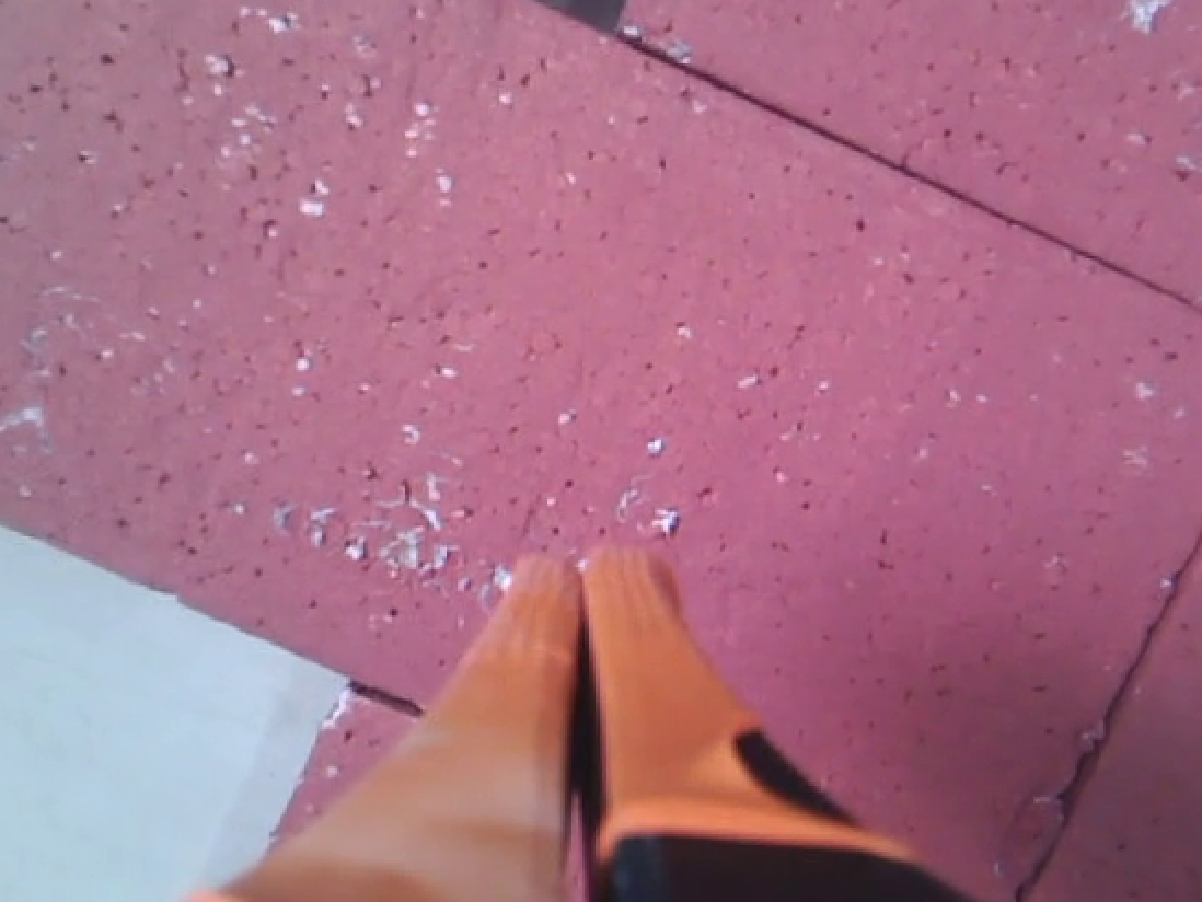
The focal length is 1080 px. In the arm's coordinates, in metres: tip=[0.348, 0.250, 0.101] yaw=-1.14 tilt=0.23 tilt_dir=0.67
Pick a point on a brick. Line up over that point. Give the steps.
Brick: at (316, 250)
Spot straight below the gripper: (604, 479)
Error right in the picture ≈ -0.050 m
Error up in the picture ≈ 0.039 m
Picture right, in the arm's axes = (cos(yaw), sin(yaw)) = (cos(-1.14), sin(-1.14)) = (0.418, -0.909)
Picture up, in the arm's axes = (-sin(yaw), cos(yaw)) = (0.909, 0.418)
Move = error right × picture right + error up × picture up = -0.050 × (0.418, -0.909) + 0.039 × (0.909, 0.418) = (0.015, 0.062) m
Target = tip + move = (0.348, 0.250) + (0.015, 0.062) = (0.363, 0.312) m
Length of the move = √(0.015² + 0.062²) = 0.064 m
Lined up before moving (within 0.02 m)? 0.064 ≥ 0.02, so no
